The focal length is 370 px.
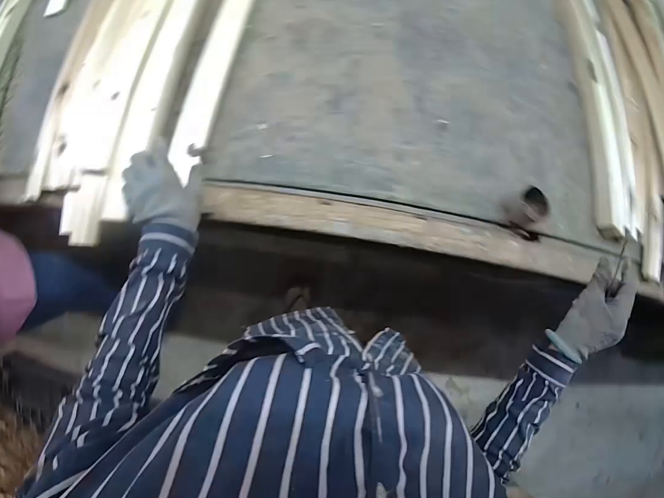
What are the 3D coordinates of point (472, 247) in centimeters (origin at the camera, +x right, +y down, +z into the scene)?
(22.2, -0.7, 56.1)

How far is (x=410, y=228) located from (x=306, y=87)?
278 millimetres

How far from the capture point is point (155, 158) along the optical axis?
0.412m

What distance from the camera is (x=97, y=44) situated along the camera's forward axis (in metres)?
0.516

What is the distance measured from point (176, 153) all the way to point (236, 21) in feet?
0.894

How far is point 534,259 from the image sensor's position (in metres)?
0.568

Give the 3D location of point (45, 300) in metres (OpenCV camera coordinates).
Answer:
(-0.818, 0.129, 0.832)

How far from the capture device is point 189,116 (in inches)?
20.71

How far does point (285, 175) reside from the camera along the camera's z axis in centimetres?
55.2

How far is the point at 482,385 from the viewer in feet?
4.290

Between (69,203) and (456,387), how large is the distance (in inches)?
53.48

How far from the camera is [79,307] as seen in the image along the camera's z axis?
2.993 ft

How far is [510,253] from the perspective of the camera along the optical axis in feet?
1.849

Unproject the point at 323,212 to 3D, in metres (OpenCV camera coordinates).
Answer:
(-0.012, -0.054, 0.551)

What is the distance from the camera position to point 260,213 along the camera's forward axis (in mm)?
551

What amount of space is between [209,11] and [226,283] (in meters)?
0.976

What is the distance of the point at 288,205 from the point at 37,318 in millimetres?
884
